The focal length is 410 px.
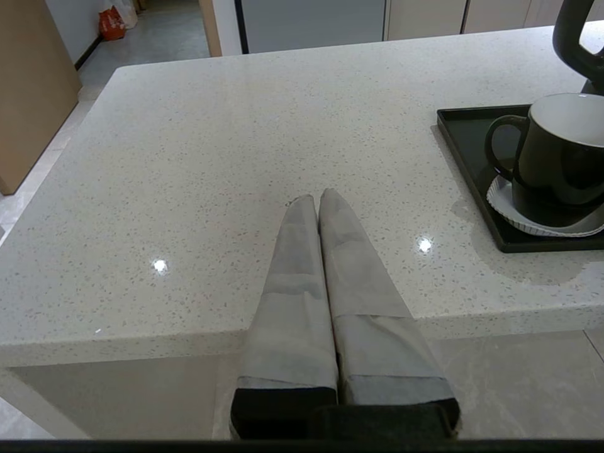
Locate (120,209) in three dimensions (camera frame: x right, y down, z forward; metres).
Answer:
(-0.213, -0.020, 0.465)

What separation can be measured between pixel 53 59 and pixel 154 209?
2765 mm

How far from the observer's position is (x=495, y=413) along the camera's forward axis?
1.137m

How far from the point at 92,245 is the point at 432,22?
70.40 inches

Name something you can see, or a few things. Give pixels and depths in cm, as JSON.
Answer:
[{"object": "cup", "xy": [575, 154], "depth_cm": 33.7}]

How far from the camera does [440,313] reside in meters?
0.344

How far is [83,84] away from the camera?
316.3 cm

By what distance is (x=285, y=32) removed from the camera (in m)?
1.624

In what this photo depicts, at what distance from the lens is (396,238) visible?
41.2 cm

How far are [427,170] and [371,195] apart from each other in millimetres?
82

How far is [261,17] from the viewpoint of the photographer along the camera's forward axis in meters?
1.575

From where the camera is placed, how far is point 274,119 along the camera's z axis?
0.601 m

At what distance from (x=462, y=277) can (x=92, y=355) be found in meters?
0.338

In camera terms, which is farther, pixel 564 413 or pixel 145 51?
pixel 145 51

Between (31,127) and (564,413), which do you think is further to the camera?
(31,127)

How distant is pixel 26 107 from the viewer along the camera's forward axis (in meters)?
2.222

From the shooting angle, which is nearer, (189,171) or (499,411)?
(189,171)

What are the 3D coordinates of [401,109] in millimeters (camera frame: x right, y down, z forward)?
(142, -170, 600)
